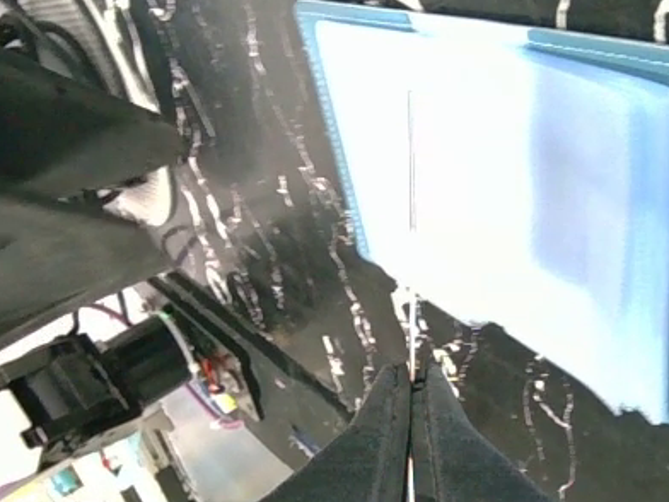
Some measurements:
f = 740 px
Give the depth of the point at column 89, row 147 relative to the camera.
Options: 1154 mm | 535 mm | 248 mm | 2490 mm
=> 248 mm
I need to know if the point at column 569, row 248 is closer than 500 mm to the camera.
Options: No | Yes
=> Yes
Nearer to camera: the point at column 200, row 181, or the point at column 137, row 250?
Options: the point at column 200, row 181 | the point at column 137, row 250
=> the point at column 137, row 250
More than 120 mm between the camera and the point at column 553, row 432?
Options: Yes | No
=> Yes
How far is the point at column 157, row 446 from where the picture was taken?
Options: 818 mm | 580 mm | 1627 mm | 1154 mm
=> 1154 mm
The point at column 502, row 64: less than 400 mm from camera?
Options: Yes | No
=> Yes
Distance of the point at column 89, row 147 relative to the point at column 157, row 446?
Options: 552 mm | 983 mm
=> 983 mm
